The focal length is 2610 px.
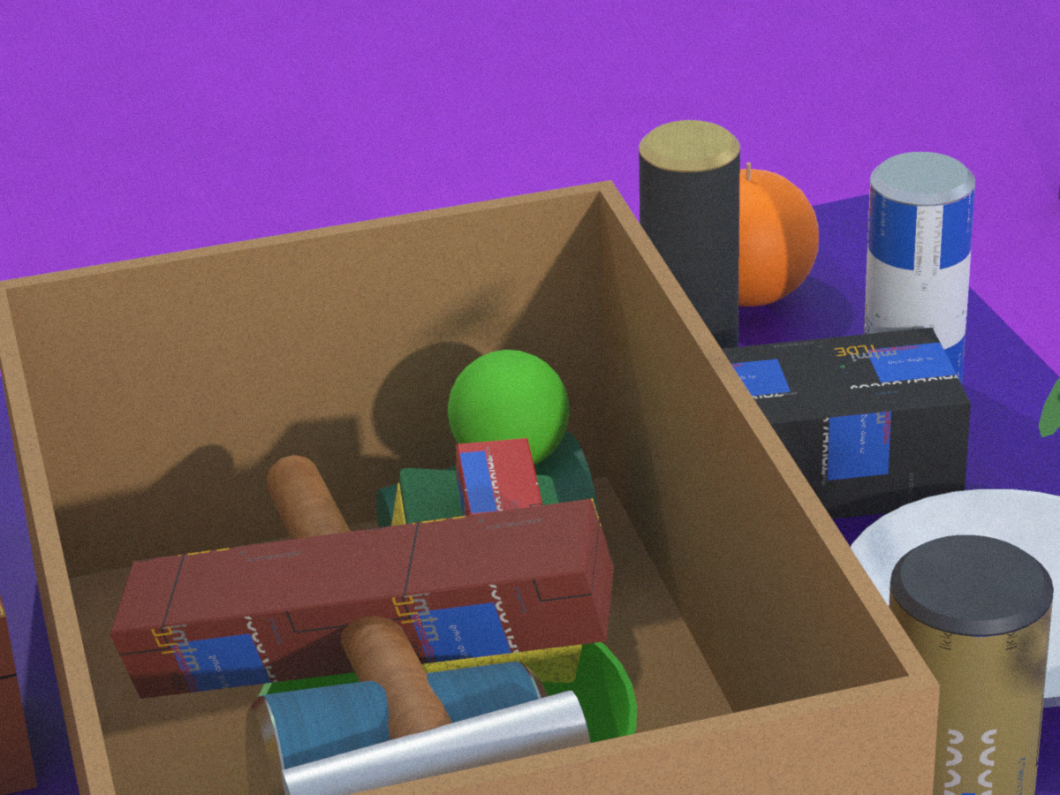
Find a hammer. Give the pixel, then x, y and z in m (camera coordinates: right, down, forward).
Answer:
(407, 685), at (-0.046, 0.108, 0.986)

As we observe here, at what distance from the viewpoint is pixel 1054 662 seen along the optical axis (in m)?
1.203

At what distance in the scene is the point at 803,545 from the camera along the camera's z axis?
3.400 ft

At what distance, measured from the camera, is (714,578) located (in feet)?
3.854

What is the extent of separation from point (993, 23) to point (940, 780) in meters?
2.358

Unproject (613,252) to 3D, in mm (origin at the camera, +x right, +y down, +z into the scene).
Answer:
(40, -69, 1247)

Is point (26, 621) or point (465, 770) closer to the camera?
point (465, 770)

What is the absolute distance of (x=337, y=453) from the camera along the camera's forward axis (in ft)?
4.233

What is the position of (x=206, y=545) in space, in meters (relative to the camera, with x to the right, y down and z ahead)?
(-0.161, 0.073, 1.298)

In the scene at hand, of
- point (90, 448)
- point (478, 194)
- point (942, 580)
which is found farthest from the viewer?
point (478, 194)

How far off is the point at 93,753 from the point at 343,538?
18.3cm

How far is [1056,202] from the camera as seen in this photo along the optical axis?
2.926m

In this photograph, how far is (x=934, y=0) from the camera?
3.382 m

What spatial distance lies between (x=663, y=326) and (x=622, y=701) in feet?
0.581

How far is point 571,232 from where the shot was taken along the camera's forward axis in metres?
1.260

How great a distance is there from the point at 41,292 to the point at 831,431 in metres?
0.386

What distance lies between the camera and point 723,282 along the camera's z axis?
1.392 m

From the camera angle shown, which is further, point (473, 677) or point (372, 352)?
point (372, 352)
